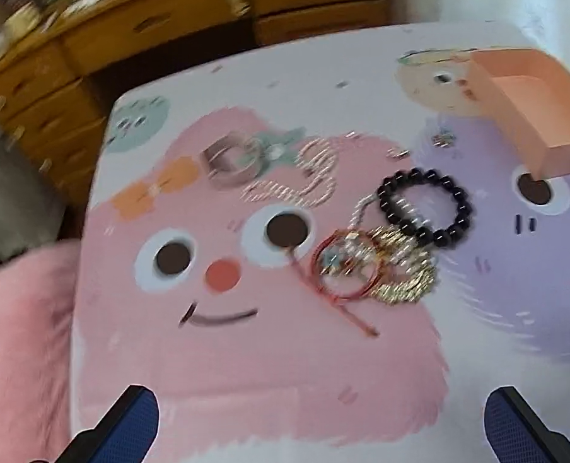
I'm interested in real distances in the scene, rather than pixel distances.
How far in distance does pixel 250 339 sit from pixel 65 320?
424 mm

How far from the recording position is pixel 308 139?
0.412 meters

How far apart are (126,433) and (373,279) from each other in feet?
0.802

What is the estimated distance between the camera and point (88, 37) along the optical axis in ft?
2.695

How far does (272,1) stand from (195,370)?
869mm

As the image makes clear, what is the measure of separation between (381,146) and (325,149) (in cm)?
5.9

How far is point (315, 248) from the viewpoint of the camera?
335 mm

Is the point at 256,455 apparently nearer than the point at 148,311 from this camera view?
Yes

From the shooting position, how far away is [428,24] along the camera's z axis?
0.525m

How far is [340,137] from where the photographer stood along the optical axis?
1.329ft

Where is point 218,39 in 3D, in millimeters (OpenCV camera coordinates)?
(-178, -501, 914)

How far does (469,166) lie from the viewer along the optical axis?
35.2cm

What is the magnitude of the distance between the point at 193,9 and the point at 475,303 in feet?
2.947

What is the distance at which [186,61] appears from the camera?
957mm

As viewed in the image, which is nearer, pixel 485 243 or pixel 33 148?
pixel 485 243

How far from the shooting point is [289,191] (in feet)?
1.232

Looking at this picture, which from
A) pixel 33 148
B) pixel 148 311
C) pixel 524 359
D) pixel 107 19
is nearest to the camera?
pixel 524 359

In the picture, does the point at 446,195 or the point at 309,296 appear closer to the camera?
the point at 309,296

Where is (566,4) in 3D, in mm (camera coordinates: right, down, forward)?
(361, -324, 353)

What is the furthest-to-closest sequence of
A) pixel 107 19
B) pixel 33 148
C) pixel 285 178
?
pixel 33 148
pixel 107 19
pixel 285 178

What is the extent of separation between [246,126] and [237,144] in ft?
0.101

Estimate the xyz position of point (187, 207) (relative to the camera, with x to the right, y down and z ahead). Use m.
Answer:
(-0.100, -0.026, 0.393)

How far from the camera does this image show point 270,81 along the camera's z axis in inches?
19.34
